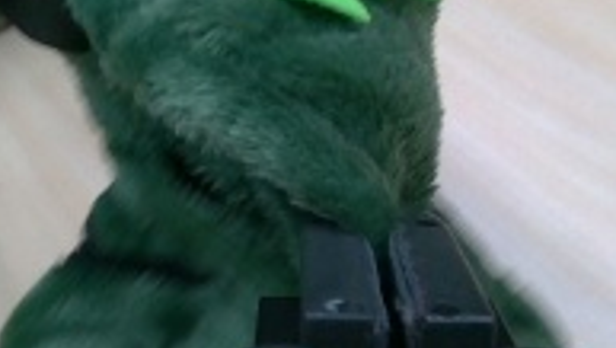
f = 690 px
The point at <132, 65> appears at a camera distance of 10 cm.
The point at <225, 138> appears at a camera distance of 10 cm.
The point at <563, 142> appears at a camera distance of 27 cm.
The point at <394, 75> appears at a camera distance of 12 cm.
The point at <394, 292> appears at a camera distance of 9 cm.
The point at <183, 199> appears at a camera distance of 12 cm.
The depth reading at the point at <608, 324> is 22 cm.
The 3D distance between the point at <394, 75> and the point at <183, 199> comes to 4 cm.
